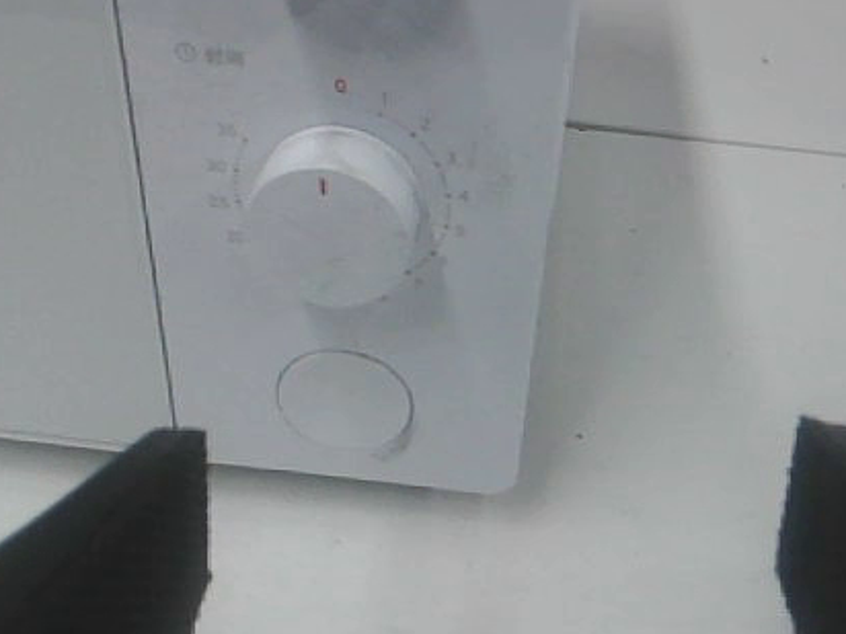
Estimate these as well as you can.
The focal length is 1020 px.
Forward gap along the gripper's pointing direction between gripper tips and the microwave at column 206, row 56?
4.6 inches
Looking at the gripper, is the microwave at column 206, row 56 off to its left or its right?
left
